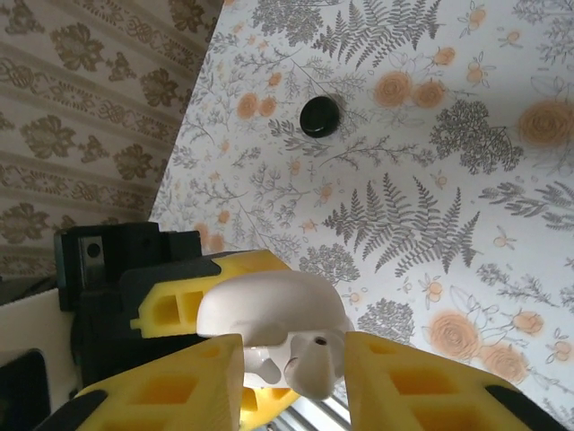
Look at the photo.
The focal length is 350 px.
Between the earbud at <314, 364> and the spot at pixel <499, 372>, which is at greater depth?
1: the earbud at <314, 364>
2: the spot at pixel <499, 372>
2: the spot at pixel <499, 372>

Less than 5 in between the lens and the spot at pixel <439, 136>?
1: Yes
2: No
2: No

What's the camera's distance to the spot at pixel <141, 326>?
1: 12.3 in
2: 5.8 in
2: 5.8 in

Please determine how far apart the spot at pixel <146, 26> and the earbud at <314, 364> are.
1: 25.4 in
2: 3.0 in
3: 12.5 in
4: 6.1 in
1: 25.4 in

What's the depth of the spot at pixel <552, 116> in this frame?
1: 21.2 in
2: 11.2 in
2: 11.2 in

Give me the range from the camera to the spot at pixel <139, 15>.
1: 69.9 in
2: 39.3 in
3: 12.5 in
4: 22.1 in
4: 22.1 in

